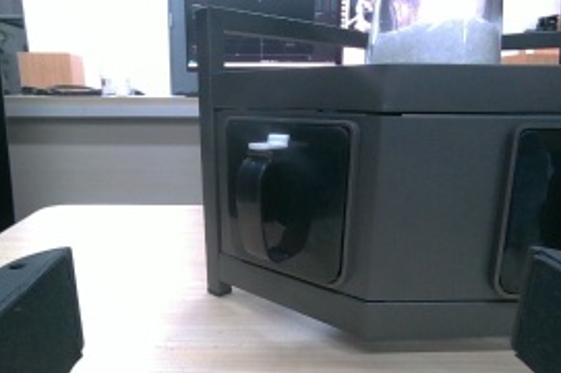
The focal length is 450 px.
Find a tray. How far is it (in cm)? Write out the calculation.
Pixel: (433, 189)
Edge pixels: (420, 342), (453, 65)
Size in the image = √((453 - 420)² + (342 - 65)²) = 279 px
True size ≈ 13.3 cm
Distance = focal length × true size / size in the image = 450 × 13.3 / 279 = 21.5 cm
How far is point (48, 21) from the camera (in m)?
4.189
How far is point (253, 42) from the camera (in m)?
1.815
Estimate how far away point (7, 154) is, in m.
1.316
